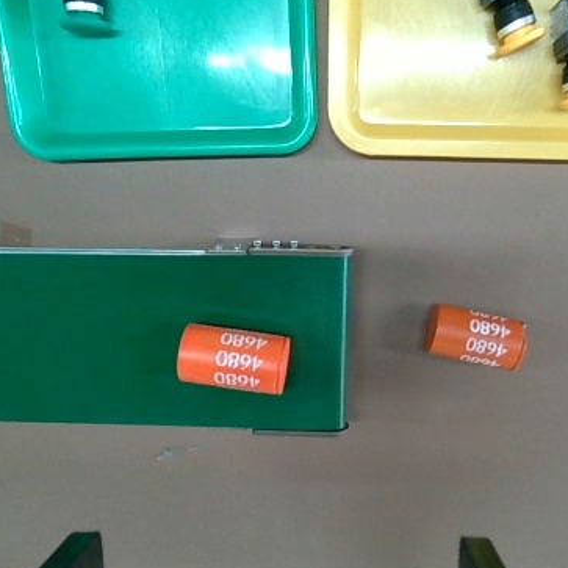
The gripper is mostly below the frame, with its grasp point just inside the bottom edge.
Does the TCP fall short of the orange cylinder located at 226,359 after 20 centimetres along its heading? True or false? True.
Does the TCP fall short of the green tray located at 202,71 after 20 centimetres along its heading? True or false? True.
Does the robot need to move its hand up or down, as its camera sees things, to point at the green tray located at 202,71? Up.
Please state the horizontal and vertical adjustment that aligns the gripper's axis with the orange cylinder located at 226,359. Left 6.4 centimetres, up 0.2 centimetres.
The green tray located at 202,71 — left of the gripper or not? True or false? True.
